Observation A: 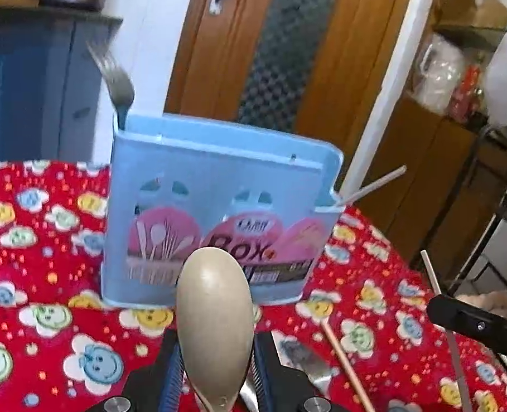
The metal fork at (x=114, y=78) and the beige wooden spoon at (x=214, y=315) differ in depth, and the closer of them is the beige wooden spoon.
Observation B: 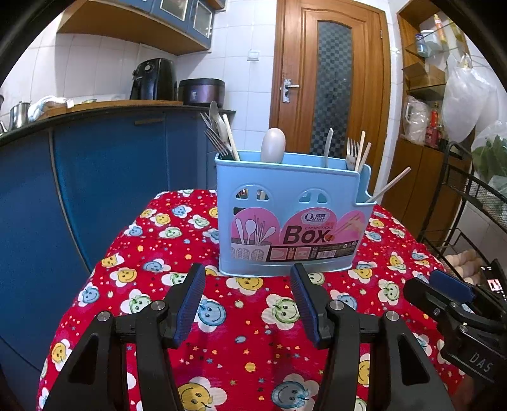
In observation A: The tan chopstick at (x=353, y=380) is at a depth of 23.8 cm.
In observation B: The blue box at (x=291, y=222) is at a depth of 19.5 cm.
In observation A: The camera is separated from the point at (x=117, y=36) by 123.8 cm.
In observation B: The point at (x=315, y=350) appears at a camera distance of 13.9 cm.
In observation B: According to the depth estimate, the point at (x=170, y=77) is 76.3 cm from the camera.
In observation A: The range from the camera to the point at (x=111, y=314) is 22.3 cm.
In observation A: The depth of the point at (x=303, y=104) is 144.0 cm.
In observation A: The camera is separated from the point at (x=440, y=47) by 109.4 cm.
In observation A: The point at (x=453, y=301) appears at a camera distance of 18.3 cm.
